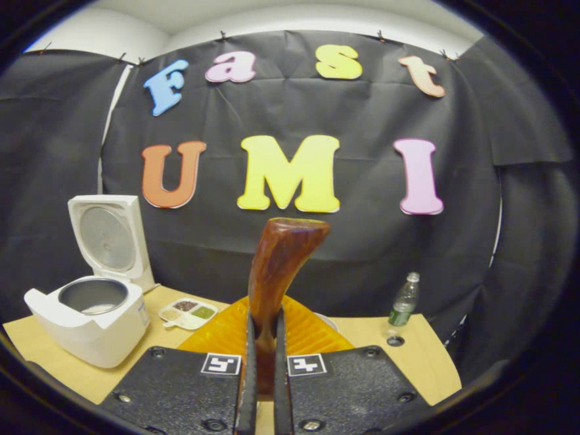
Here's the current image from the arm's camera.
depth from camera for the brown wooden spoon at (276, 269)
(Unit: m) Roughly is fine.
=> 0.11 metres.
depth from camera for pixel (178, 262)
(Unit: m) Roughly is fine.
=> 0.79 metres.
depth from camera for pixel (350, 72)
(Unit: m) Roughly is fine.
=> 0.69 metres.
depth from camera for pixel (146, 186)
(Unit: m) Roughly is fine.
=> 0.77 metres.
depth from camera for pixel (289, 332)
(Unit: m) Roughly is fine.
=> 0.10 metres.
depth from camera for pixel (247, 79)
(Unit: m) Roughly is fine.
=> 0.73 metres.
